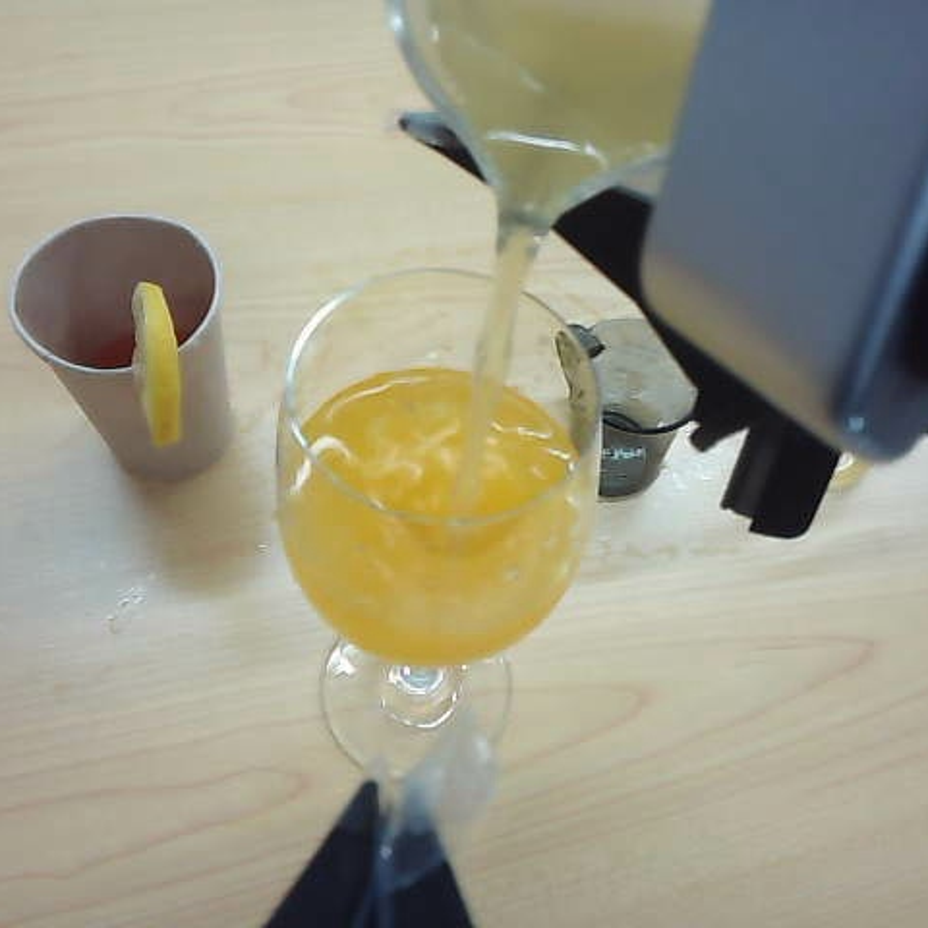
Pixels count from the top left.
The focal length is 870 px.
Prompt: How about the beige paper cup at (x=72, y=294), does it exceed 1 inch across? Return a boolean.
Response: True

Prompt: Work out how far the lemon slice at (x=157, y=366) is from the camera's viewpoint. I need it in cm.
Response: I'd say 27 centimeters.

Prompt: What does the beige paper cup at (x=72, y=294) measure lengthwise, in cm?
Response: 10 centimeters or so.

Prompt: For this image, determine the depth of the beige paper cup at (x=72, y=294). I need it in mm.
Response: Maybe 344 millimeters.

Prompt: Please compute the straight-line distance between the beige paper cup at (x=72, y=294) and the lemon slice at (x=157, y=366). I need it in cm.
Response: 10 centimeters

